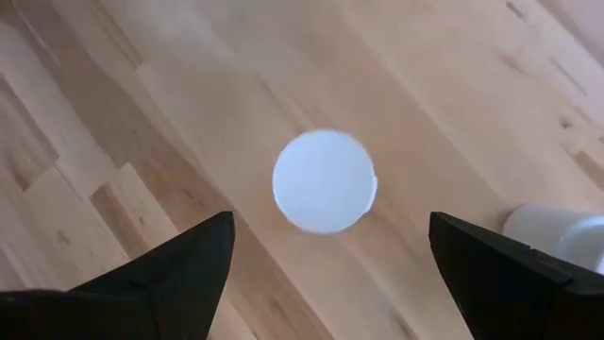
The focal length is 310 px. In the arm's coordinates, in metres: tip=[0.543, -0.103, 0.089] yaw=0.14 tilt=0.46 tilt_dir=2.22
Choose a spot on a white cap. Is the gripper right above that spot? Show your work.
White cap: at (324, 178)
Spot straight below the gripper: (342, 217)
Error right in the picture ≈ -0.008 m
Error up in the picture ≈ 0.016 m
Picture right, in the arm's axes = (cos(yaw), sin(yaw)) = (cos(0.14), sin(0.14)) = (0.990, 0.140)
Picture up, in the arm's axes = (-sin(yaw), cos(yaw)) = (-0.140, 0.990)
Move = error right × picture right + error up × picture up = -0.008 × (0.990, 0.140) + 0.016 × (-0.140, 0.990) = (-0.010, 0.015) m
Target = tip + move = (0.543, -0.103) + (-0.010, 0.015) = (0.533, -0.088) m
Length of the move = √((-0.010)² + 0.015²) = 0.018 m
Lined up (within 0.02 m)? 0.018 < 0.02, so yes
